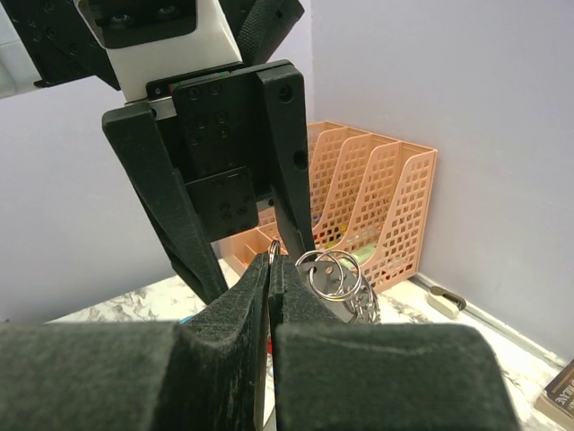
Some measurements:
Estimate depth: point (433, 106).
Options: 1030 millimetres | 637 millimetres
637 millimetres

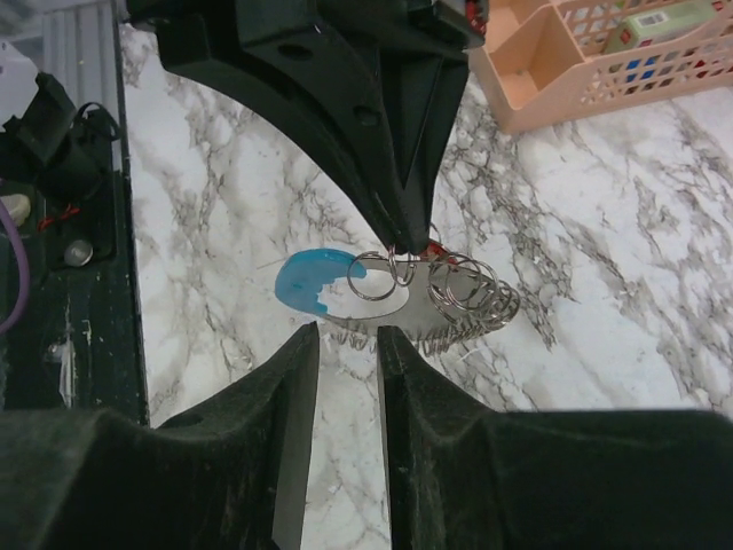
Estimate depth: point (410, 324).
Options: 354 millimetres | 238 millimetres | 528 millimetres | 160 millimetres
238 millimetres

